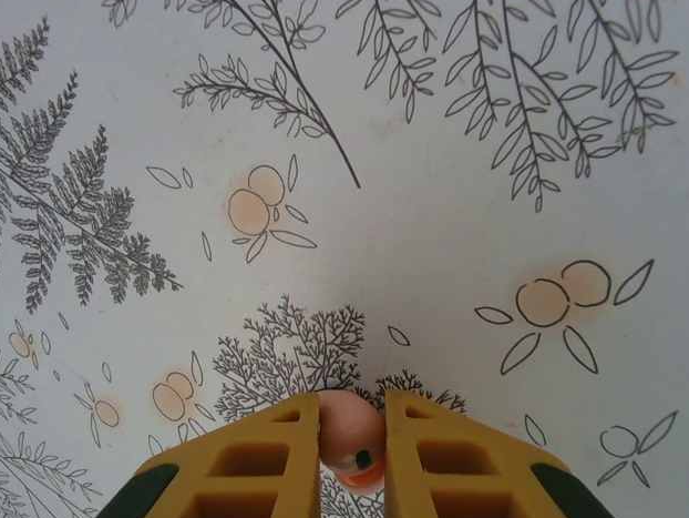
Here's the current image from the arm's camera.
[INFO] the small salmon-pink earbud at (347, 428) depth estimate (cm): 8.5
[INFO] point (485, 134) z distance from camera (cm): 7.5
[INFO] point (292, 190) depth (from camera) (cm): 8.9
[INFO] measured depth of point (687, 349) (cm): 7.5
